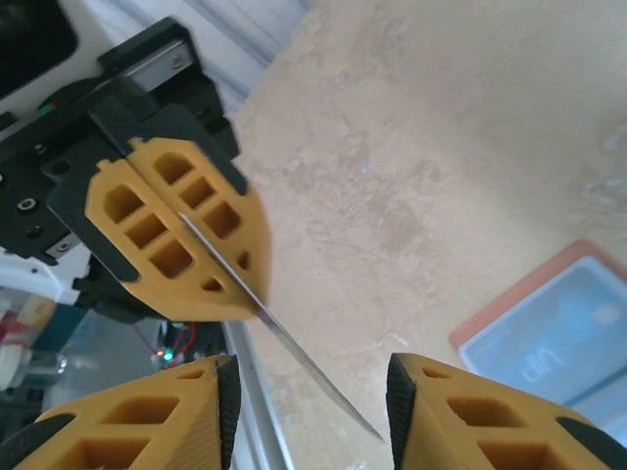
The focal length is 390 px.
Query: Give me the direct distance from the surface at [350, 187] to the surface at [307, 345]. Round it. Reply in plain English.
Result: distance from the surface at [350, 187] to the surface at [307, 345] is roughly 16 cm
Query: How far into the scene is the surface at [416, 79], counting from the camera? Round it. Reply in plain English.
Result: Looking through the camera, the surface at [416, 79] is about 38 cm away.
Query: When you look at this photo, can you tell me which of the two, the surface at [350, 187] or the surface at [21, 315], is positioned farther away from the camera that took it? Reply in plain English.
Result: From the camera's viewpoint, the farther of the surface at [350, 187] and the surface at [21, 315] is the surface at [21, 315].
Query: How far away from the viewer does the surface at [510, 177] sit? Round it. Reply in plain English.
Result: From the viewpoint of this photo, the surface at [510, 177] is 28 cm away.
